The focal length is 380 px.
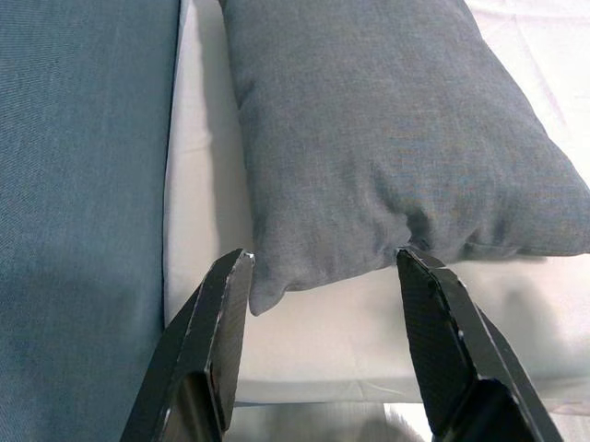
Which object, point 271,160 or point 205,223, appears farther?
point 205,223

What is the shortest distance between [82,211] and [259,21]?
0.212 m

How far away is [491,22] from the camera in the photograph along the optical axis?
16.04 inches

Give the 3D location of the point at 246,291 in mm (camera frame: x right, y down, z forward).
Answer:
(-14, 20, 106)

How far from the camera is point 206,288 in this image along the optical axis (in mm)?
85

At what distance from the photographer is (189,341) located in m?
0.073

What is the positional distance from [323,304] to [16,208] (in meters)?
0.210

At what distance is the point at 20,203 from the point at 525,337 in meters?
0.327

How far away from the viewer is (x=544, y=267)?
0.296 meters

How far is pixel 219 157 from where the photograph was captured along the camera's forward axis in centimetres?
35.6

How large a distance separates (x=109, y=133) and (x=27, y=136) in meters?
0.072

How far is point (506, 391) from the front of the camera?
2.51 inches

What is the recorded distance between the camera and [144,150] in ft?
0.981

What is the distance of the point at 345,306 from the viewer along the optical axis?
0.979 feet

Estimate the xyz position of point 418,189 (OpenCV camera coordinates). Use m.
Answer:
(0.076, -0.019, 0.234)

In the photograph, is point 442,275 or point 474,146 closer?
point 442,275

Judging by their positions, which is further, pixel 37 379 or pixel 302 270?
pixel 302 270

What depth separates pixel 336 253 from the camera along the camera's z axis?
0.817ft

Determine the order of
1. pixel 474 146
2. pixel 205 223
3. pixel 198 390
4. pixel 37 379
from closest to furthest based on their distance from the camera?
pixel 198 390, pixel 37 379, pixel 474 146, pixel 205 223

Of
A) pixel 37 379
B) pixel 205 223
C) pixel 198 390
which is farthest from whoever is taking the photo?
pixel 205 223

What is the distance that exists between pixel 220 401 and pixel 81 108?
20.6cm

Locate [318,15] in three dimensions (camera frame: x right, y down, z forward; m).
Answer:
(0.016, -0.156, 0.284)

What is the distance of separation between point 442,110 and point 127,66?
0.739 ft
